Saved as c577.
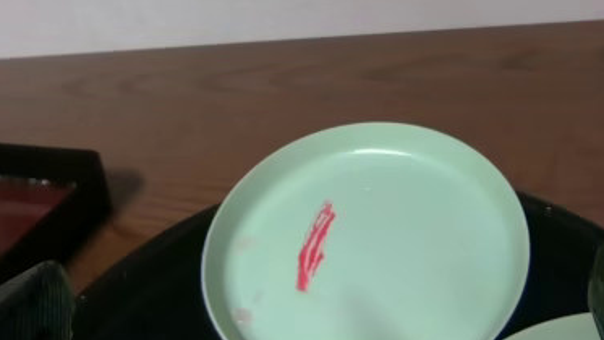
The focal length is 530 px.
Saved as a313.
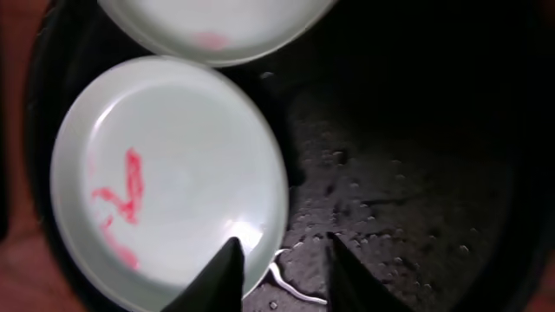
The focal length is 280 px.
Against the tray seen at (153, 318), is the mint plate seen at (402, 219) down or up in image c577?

Up

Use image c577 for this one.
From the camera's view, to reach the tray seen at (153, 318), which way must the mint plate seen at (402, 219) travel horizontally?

Left

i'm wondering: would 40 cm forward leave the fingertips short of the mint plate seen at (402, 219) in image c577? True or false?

False

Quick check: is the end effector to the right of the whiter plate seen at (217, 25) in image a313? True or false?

True

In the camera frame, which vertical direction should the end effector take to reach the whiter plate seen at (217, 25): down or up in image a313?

Up

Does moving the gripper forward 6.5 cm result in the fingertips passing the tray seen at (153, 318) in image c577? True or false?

False

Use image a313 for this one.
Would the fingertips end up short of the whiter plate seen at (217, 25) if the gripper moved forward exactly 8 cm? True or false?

True

